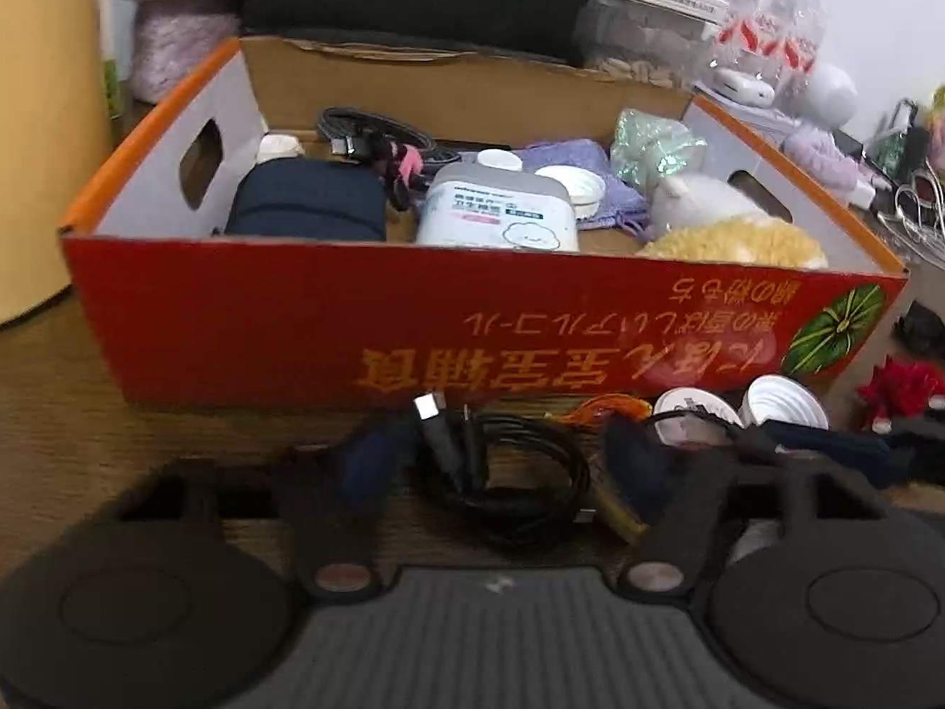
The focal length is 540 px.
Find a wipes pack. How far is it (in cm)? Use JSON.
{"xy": [500, 212], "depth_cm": 20.1}
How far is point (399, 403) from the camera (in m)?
0.171
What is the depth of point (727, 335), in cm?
18.4
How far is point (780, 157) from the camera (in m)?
0.283
